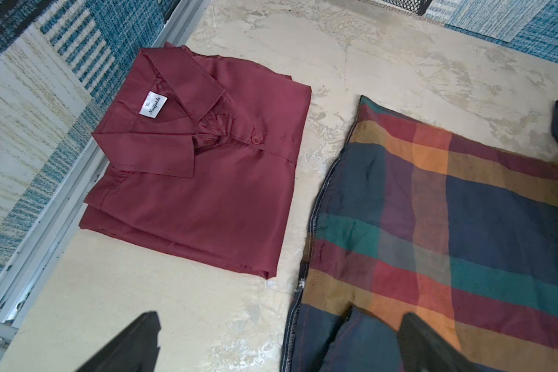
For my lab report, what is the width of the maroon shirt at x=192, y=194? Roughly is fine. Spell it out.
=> twenty-four centimetres
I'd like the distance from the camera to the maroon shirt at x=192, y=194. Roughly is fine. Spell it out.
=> twenty-nine centimetres
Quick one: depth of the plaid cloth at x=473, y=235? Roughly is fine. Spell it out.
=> thirty-three centimetres
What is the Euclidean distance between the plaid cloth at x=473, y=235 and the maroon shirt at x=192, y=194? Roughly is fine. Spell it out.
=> thirty-six centimetres
